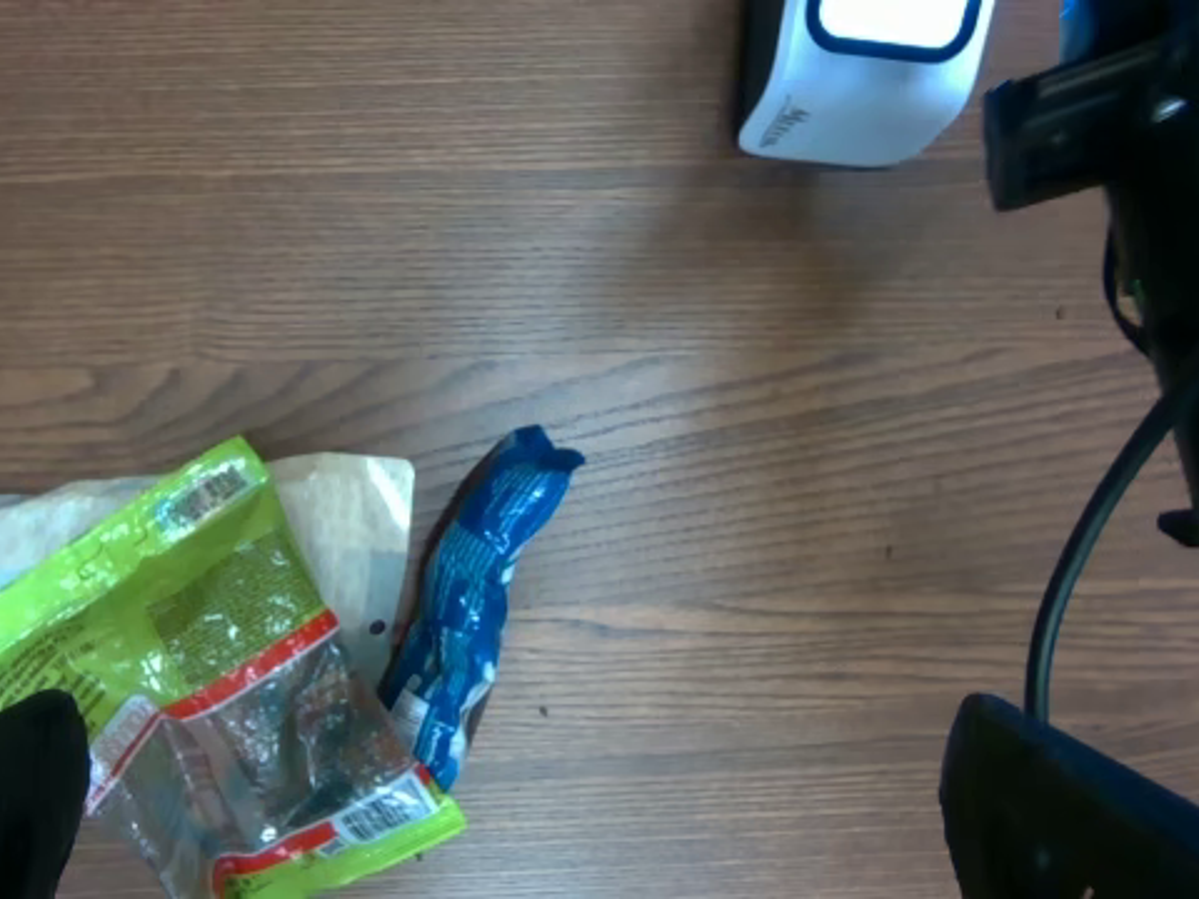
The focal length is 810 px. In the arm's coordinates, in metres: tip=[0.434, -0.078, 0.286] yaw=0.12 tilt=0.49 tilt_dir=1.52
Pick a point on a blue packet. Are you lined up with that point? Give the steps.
Blue packet: at (513, 490)
Going straight down, the gripper lands at: (445, 547)
Offset right in the image: about 0.028 m
Offset up in the image: about 0.025 m
Image right, in the arm's axes = (cos(yaw), sin(yaw)) = (cos(0.12), sin(0.12)) = (0.993, 0.120)
Image up, in the arm's axes = (-sin(yaw), cos(yaw)) = (-0.120, 0.993)
Move = offset right * image right + offset up * image up = 0.028 * (0.993, 0.120) + 0.025 * (-0.120, 0.993) = (0.025, 0.028) m
Target = tip + move = (0.434, -0.078) + (0.025, 0.028) = (0.459, -0.050) m
Distance to move = sqrt(0.025^2 + 0.028^2) = 0.038 m
Lined up (within 0.02 m)? 0.038 >= 0.02, so no
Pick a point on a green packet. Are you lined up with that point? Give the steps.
Green packet: at (263, 787)
Going straight down, the gripper lands at: (445, 547)
Offset right in the image: about -0.071 m
Offset up in the image: about -0.093 m
Image right, in the arm's axes = (cos(yaw), sin(yaw)) = (cos(0.12), sin(0.12)) = (0.993, 0.120)
Image up, in the arm's axes = (-sin(yaw), cos(yaw)) = (-0.120, 0.993)
Move = offset right * image right + offset up * image up = -0.071 * (0.993, 0.120) + (-0.093) * (-0.120, 0.993) = (-0.059, -0.101) m
Target = tip + move = (0.434, -0.078) + (-0.059, -0.101) = (0.375, -0.179) m
Distance to move = sqrt((-0.059)^2 + (-0.101)^2) = 0.117 m
Lined up (within 0.02 m)? 0.117 >= 0.02, so no
